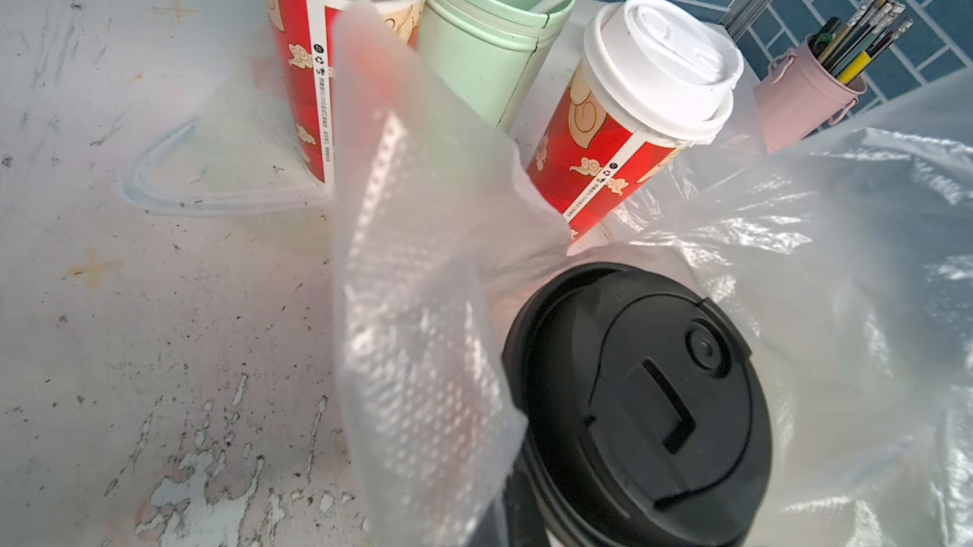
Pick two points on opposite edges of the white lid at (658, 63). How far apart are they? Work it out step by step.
Real span ≈ 8.9 cm
Opposite edges: (591, 23), (732, 108)
Apparent span = sqrt((732 - 591)^2 + (108 - 23)^2) = 165 px
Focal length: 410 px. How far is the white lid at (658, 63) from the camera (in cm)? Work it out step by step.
Depth = focal length * real span / apparent span = 410 * 8.9 / 165 = 22.1 cm
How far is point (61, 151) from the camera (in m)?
0.260
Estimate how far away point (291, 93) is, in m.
0.249
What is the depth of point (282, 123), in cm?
32.4
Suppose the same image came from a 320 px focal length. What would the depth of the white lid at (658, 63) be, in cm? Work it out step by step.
Depth = focal length * real span / apparent span = 320 * 8.9 / 165 = 17.3 cm
